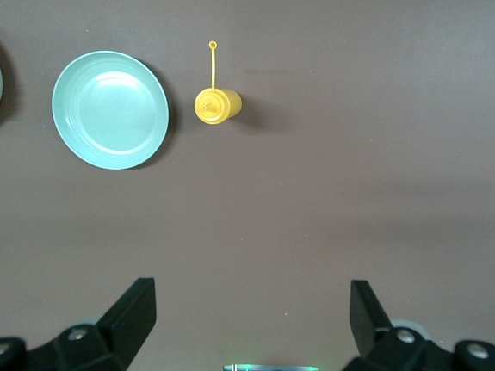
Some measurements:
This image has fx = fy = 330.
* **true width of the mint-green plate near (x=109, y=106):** 0.20 meters
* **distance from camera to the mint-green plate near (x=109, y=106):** 0.58 meters
